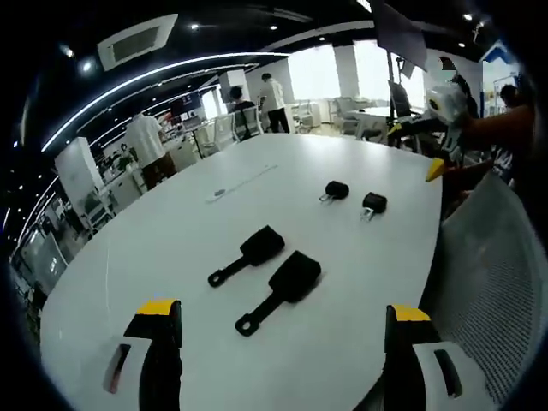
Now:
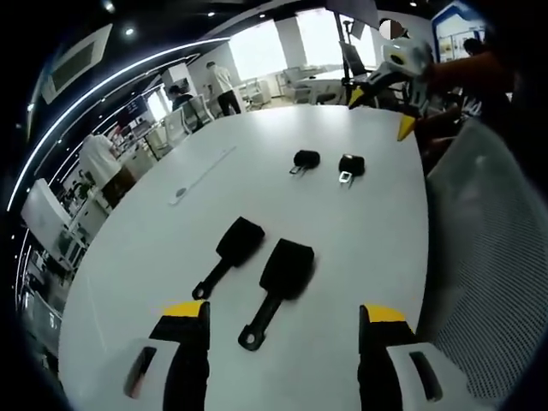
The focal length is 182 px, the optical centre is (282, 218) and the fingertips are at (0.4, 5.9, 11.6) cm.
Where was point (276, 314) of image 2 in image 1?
[276, 311]
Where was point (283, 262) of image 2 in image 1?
[292, 270]
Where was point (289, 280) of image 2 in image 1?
[294, 285]
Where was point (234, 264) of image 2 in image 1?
[252, 262]
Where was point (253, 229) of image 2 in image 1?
[275, 237]
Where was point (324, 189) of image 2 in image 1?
[345, 219]
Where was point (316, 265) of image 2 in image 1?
[321, 278]
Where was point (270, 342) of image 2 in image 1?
[263, 332]
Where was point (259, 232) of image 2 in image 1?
[280, 242]
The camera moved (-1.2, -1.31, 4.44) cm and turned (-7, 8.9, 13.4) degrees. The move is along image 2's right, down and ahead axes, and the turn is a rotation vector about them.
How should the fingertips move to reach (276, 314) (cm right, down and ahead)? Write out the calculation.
In image 1: (276, 311)
Lens distortion: small
Corrected for the turn = (276, 311) rotated by (7, -8.9, -13.4) degrees = (267, 287)
Parallax in y = 287 − 314 = -27 px
Pixels from centre = 287 − 218 = 69 px
Depth = (focal length × move down − pixels from centre × move ahead) ÷ parallax = (182 × (-1.31) − 69 × 4.44) ÷ (-27) = (-238.42 − 306.36) ÷ (-27) = -544.78 ÷ (-27) = 20.2 cm
Right of the camera ≈ -0.7 cm
Down from the camera ≈ 11.9 cm
Offset = (right, down, depth) − fingertips = (-0.7, 11.9, 20.2) − (0.4, 5.9, 11.6) = (-1.1, 6.0, 8.6) cm
Between the fingers? no
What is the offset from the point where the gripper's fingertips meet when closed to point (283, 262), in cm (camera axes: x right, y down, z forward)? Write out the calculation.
In image 1: (292, 270)
Lens distortion: small
Corrected for the turn = (292, 270) rotated by (7, -8.9, -13.4) degrees = (273, 246)
Parallax in y = 246 − 262 = -16 px
Pixels from centre = 246 − 218 = 28 px
Depth = (focal length × move down − pixels from centre × move ahead) ÷ parallax = (182 × (-1.31) − 28 × 4.44) ÷ (-16) = (-238.42 − 124.32) ÷ (-16) = -362.74 ÷ (-16) = 22.7 cm
Right of the camera ≈ 0.2 cm
Down from the camera ≈ 5.6 cm
Offset = (right, down, depth) − fingertips = (0.2, 5.6, 22.7) − (0.4, 5.9, 11.6) = (-0.2, -0.3, 11.1) cm
Between the fingers? no
